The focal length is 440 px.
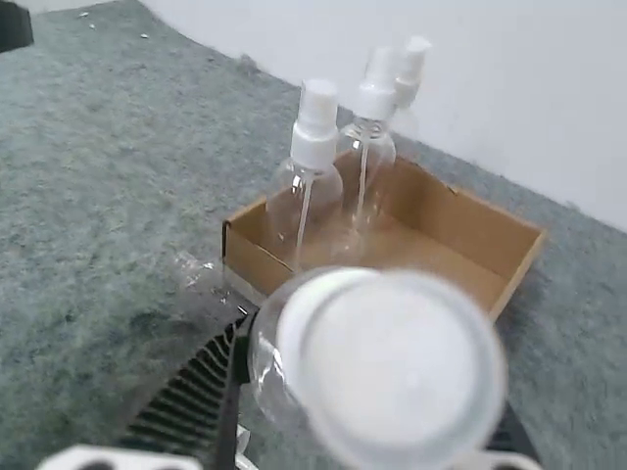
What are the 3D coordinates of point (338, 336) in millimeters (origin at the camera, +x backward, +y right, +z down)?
(-81, 3, 18)

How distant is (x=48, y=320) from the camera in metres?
0.262

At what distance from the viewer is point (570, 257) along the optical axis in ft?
1.156

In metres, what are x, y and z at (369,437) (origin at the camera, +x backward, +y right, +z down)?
(-0.073, 0.008, 0.033)

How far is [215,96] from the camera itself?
1.698ft

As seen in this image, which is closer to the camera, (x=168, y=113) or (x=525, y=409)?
(x=525, y=409)

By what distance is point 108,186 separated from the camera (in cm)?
38.0

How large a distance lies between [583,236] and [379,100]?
0.221m

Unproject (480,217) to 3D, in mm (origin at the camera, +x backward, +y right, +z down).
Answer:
(-342, 122, -14)

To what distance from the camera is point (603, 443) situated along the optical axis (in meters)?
0.240

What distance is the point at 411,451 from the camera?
0.073 m

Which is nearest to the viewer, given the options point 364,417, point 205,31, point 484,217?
point 364,417

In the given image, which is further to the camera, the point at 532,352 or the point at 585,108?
the point at 585,108

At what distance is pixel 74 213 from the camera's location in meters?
0.348

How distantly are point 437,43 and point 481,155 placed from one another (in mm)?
138

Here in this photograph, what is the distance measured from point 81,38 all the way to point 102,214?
0.367m

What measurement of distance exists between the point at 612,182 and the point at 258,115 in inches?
15.11

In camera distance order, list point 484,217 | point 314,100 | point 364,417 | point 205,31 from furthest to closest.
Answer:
point 205,31 > point 484,217 > point 314,100 > point 364,417

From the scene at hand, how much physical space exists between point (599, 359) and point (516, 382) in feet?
0.211

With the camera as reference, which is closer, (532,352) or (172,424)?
(172,424)

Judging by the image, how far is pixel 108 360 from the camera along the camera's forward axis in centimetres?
24.9

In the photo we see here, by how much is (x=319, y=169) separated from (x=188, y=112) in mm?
287

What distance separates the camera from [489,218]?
1.107 ft
